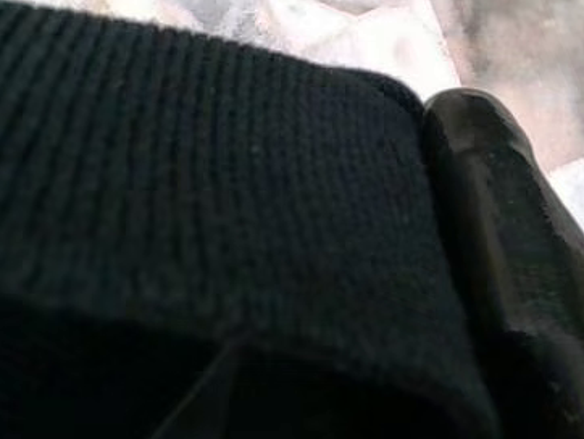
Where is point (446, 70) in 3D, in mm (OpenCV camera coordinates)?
(200, -191, 816)

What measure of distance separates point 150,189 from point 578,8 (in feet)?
2.978

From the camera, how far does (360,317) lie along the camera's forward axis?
6.4 cm

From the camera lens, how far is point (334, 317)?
0.063 metres

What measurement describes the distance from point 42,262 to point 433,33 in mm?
844

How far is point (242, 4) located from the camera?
873 millimetres

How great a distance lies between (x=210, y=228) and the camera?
0.065m

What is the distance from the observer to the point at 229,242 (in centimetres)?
6.4

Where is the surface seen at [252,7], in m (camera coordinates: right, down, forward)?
(-0.051, -0.288, 0.871)

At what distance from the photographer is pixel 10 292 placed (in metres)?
0.055

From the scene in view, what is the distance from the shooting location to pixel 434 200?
67 millimetres

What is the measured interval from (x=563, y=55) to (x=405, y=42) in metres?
0.205

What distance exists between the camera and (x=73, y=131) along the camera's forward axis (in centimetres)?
6.6

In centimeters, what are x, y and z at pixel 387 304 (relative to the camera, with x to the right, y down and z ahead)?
(1.0, 0.8, 6.6)

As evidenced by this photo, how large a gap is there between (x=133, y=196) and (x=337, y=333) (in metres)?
0.023

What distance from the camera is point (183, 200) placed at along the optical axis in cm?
6.6

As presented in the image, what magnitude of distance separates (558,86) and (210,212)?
82.9 centimetres
